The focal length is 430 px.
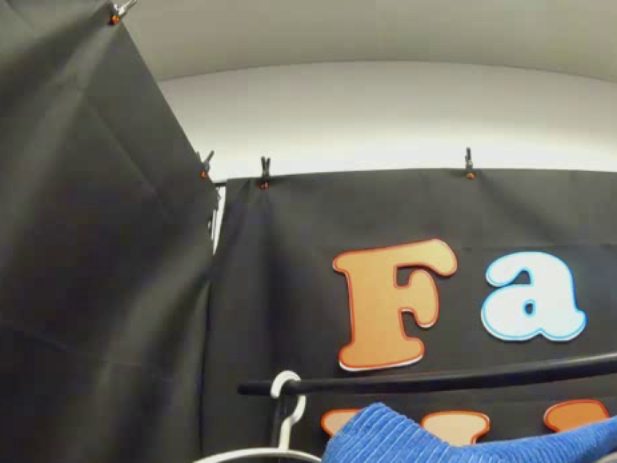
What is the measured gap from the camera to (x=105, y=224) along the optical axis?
2.225ft

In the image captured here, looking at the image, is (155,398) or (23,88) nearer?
(23,88)

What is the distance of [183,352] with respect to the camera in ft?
2.951

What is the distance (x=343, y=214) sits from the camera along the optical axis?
3.597 feet

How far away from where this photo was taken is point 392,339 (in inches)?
33.50

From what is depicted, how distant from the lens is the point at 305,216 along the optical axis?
112.6 centimetres

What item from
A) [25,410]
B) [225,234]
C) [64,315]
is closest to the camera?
[25,410]

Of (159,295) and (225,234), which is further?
(225,234)

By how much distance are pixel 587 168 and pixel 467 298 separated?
0.595 meters

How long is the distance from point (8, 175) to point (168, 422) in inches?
24.87

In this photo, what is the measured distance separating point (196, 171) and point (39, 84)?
607 mm

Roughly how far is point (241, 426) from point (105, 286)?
18.22 inches

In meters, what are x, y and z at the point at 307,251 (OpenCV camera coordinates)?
(-0.003, 0.055, 1.051)

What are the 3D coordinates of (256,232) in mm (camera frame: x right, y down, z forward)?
(-139, 2, 1138)

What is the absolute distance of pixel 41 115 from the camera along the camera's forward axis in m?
0.508

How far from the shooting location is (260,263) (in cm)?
107.0

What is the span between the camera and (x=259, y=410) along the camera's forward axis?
850 mm

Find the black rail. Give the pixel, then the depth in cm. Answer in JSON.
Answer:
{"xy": [545, 368], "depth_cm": 26.2}
